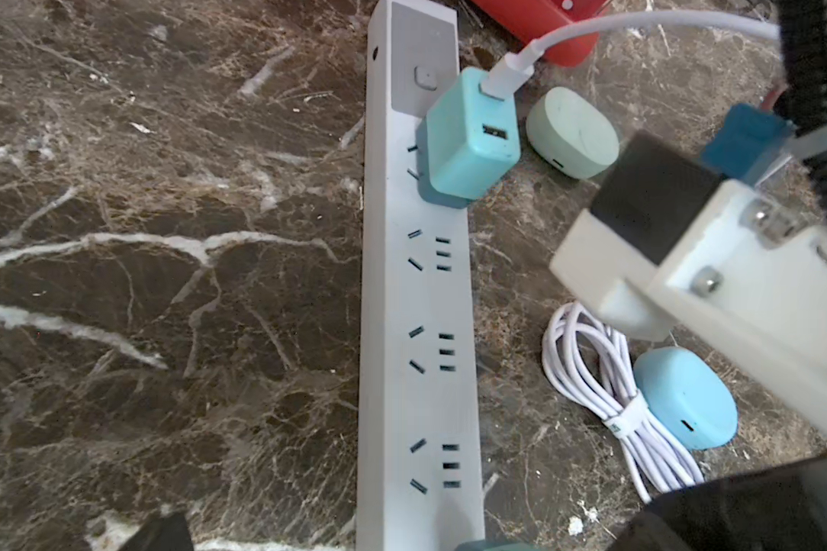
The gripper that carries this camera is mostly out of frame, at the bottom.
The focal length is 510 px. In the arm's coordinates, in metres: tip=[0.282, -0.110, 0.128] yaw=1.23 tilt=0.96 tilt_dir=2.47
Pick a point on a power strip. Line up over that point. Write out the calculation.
Power strip: pixel (419, 460)
Going straight down, the gripper lands at: (266, 522)
Error right in the picture ~ 0.049 m
Error up in the picture ~ 0.020 m
Picture right, in the arm's axes = (cos(yaw), sin(yaw)) = (cos(1.23), sin(1.23)) = (0.334, 0.942)
Picture up, in the arm's axes = (-sin(yaw), cos(yaw)) = (-0.942, 0.334)
Move = error right * picture right + error up * picture up = 0.049 * (0.334, 0.942) + 0.020 * (-0.942, 0.334) = (-0.002, 0.053) m
Target = tip + move = (0.282, -0.110) + (-0.002, 0.053) = (0.280, -0.057) m
Distance to move = sqrt((-0.002)**2 + 0.053**2) = 0.053 m
Lined up already (within 0.02 m)? 0.053 >= 0.02, so no
